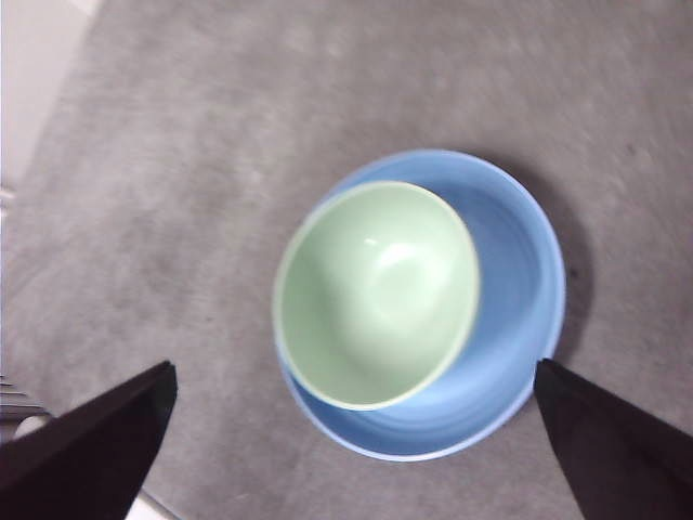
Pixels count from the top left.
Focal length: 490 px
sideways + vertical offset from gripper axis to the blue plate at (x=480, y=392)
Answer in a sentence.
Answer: Move the gripper 2.9 inches to the right and 4.3 inches down.
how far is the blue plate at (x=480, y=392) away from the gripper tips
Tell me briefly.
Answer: I'd put it at 7.6 inches.
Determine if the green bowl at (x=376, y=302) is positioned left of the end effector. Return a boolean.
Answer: False
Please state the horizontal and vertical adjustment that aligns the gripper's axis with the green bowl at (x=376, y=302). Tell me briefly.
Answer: Move 0.6 inches to the right and 3.3 inches down.
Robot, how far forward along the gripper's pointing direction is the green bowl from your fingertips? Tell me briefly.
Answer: The green bowl is 8.2 inches ahead.
